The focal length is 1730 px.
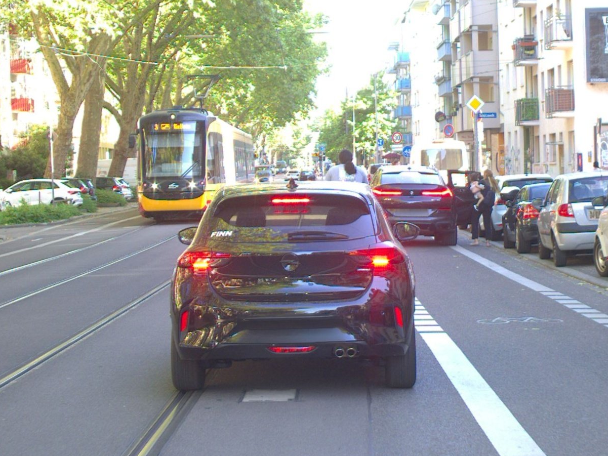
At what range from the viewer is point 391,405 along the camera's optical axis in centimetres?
1124

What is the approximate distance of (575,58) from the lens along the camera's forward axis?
70.4 m

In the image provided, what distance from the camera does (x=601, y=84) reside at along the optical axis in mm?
64823

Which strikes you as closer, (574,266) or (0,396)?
(0,396)

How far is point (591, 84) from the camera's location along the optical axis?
6651 cm

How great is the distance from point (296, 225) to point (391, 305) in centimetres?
93

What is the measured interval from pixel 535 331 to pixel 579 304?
3420mm

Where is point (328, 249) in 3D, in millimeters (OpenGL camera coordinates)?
(162, -137, -11335)

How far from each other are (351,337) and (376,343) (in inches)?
6.5

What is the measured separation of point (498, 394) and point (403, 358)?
3.13ft

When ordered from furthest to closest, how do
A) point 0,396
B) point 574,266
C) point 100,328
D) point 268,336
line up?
point 574,266 → point 100,328 → point 0,396 → point 268,336

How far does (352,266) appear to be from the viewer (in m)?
11.3

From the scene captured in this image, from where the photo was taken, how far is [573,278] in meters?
25.2

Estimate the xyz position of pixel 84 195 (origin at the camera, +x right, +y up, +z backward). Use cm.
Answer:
(-873, 130, -6917)

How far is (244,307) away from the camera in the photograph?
1142 centimetres

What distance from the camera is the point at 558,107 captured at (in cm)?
7592

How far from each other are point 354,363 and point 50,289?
500 inches

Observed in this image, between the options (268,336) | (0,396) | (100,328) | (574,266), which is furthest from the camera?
(574,266)

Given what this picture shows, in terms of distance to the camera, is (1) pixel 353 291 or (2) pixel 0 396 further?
(2) pixel 0 396

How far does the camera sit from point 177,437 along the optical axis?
32.9 feet

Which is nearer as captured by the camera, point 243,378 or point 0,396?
point 243,378

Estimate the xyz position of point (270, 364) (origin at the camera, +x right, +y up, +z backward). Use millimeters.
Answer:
(-232, -921, -11841)

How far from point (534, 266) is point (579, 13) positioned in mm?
42658
